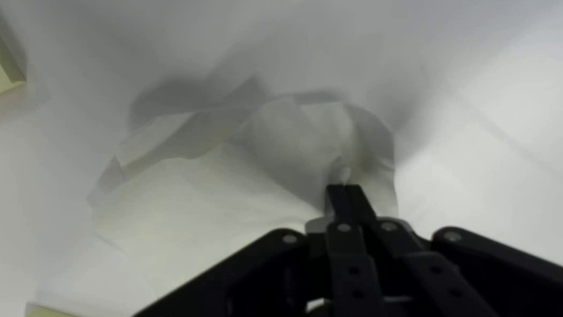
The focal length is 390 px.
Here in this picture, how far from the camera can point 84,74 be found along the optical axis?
16.7 centimetres

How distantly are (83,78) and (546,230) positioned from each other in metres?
0.220

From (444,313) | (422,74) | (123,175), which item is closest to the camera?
(444,313)

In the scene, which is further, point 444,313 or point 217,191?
point 217,191

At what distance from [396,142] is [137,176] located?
117 millimetres

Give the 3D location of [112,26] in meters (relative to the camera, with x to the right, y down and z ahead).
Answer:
(-0.069, -0.054, 0.160)

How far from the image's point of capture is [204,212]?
180 millimetres

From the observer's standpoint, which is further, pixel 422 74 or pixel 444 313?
pixel 422 74

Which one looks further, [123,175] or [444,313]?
[123,175]

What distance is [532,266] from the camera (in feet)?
0.350

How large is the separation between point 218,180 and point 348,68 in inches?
2.89

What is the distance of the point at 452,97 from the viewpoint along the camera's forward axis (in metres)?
0.163

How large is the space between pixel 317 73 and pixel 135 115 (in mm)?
82

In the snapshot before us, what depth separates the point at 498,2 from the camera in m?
0.150

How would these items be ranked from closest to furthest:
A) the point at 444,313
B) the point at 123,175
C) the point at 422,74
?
1. the point at 444,313
2. the point at 422,74
3. the point at 123,175

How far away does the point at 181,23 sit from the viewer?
158 mm

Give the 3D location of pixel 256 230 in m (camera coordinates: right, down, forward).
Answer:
(-0.011, 0.033, 0.180)

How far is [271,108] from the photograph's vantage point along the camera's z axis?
16.5cm

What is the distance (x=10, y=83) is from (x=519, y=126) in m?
0.213

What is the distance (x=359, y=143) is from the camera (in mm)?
168

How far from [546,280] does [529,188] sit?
89mm

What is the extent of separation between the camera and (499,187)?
0.176 metres

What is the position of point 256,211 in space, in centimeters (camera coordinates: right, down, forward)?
(-1.1, 2.4, 17.5)
